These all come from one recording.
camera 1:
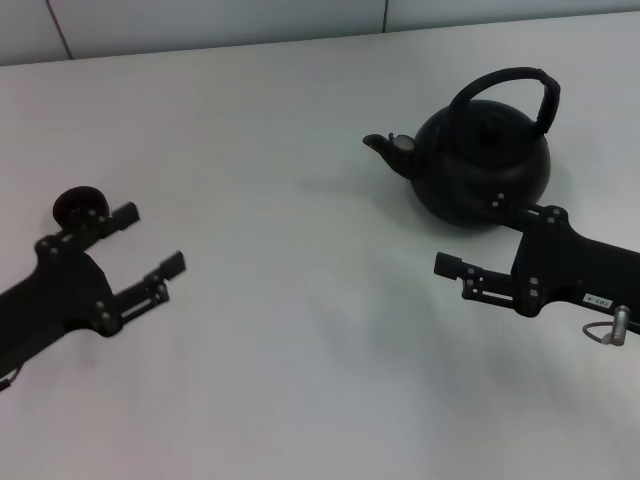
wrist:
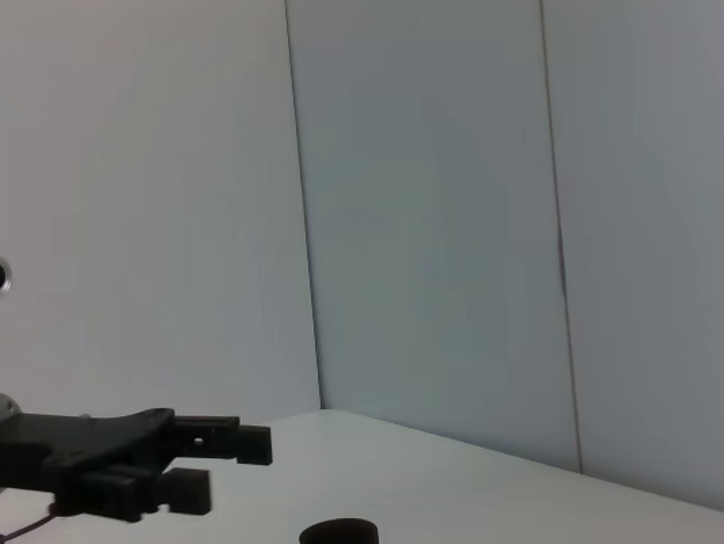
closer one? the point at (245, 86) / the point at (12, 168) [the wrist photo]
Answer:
point at (12, 168)
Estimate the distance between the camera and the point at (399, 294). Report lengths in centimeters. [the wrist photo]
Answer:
88.6
